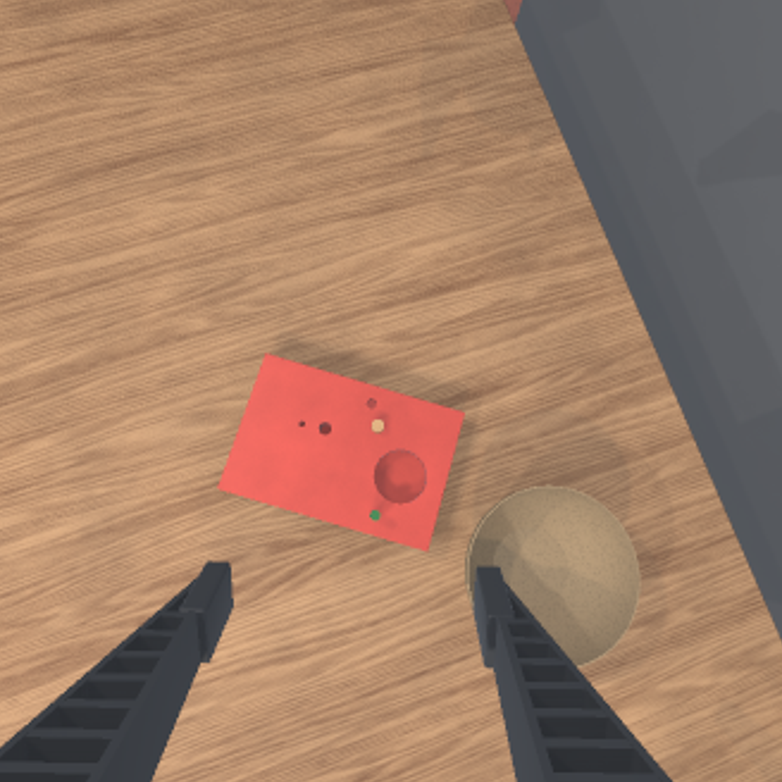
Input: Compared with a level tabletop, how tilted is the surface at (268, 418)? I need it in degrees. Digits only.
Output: 0
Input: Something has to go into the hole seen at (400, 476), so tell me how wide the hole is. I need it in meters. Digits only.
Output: 0.037
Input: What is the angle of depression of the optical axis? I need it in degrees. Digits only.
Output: 78
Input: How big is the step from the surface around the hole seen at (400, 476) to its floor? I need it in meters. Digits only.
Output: 0.011
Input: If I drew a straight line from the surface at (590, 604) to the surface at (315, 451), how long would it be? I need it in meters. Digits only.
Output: 0.212
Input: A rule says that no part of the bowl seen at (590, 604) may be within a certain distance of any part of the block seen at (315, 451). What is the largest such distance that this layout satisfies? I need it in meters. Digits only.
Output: 0.025
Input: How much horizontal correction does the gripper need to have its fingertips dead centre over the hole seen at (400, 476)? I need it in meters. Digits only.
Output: 0.051
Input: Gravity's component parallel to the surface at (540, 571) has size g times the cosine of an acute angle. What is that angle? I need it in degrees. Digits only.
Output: 90
